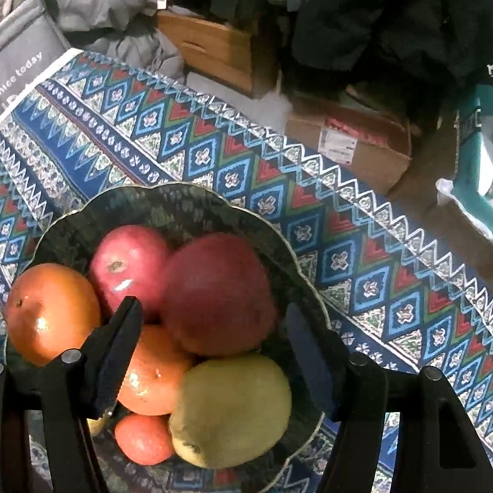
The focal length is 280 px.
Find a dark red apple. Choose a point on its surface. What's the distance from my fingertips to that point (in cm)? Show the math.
Where the fingertips would meet: pixel (214, 310), depth ≈ 12.9 cm
Dark red apple: pixel (217, 307), depth ≈ 14.2 cm
Ahead = object depth - fingertip depth = 14.2 - 12.9 = 1.3 cm
Right of the fingertips ≈ 0.2 cm
Down from the fingertips ≈ 0.2 cm
Straight-line distance = √(ahead² + right² + down²) = √(1.3² + 0.2² + 0.2²) = 1.3 cm
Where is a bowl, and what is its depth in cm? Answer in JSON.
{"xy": [182, 211], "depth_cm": 19.8}
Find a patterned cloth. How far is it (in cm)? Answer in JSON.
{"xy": [102, 124], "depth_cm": 27.4}
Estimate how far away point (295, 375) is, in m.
0.151
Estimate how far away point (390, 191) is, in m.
0.511
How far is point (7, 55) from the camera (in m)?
0.286
